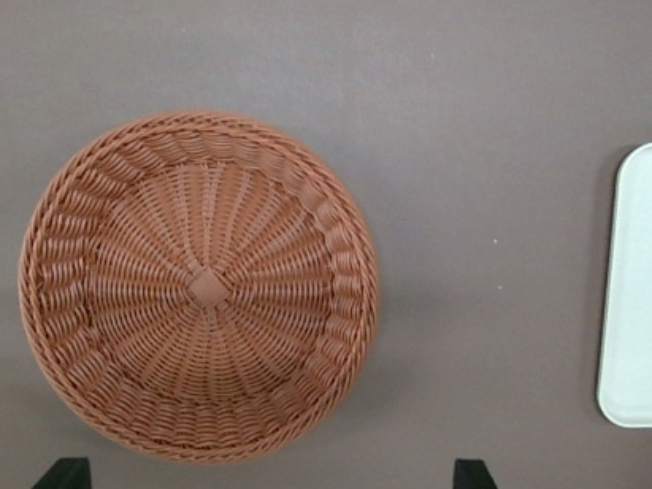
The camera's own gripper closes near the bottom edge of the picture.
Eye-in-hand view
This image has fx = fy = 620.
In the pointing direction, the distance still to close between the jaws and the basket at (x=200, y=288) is 15 inches.
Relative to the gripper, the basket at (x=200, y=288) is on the left.
